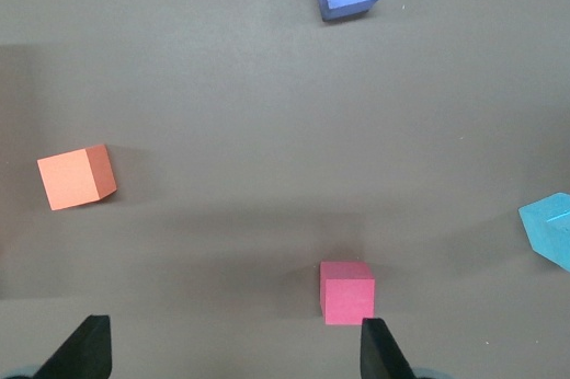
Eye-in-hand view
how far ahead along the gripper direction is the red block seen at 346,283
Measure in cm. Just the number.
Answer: 33.4
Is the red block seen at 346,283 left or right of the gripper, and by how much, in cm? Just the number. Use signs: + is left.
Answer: -10.8
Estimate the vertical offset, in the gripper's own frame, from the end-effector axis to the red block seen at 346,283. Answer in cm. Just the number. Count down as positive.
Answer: 10.6
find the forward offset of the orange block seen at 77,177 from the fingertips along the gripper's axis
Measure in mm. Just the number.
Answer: 327
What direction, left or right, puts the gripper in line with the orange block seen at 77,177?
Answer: left
